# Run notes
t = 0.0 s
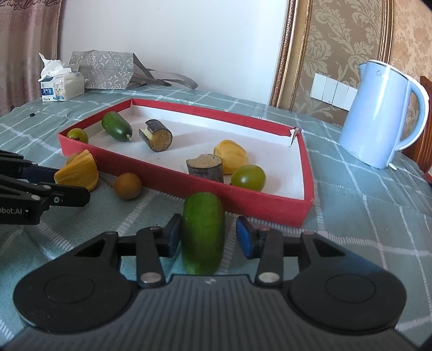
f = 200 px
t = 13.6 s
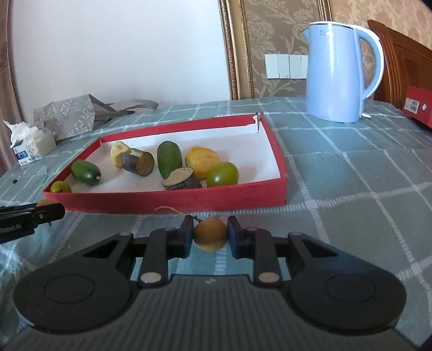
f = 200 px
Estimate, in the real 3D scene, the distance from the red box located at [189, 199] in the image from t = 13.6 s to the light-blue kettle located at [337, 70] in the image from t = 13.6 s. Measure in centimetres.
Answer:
About 41.1 centimetres.
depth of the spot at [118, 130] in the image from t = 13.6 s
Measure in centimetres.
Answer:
49.2 centimetres from the camera.
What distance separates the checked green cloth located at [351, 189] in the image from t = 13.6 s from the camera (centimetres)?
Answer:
It's 19.1 centimetres away.
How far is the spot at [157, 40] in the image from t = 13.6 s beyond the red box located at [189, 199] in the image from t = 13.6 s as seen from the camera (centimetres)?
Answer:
The spot at [157, 40] in the image from t = 13.6 s is farther by 46.9 centimetres.
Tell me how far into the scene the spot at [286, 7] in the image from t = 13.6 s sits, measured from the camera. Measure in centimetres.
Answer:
Close to 48.2 centimetres.
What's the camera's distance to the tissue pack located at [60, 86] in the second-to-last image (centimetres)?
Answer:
That's 41.9 centimetres.
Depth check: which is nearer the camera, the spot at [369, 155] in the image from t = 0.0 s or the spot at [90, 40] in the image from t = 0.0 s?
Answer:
The spot at [369, 155] in the image from t = 0.0 s.
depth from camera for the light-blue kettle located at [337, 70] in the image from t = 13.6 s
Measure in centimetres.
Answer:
Maybe 33.1 centimetres.
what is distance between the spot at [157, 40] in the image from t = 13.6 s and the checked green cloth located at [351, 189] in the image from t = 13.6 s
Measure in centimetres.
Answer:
Straight line: 79.7 centimetres.
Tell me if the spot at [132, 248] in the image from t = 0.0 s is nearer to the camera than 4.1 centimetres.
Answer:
No.
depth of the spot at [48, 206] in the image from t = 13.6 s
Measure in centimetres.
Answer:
Approximately 16.3 centimetres.
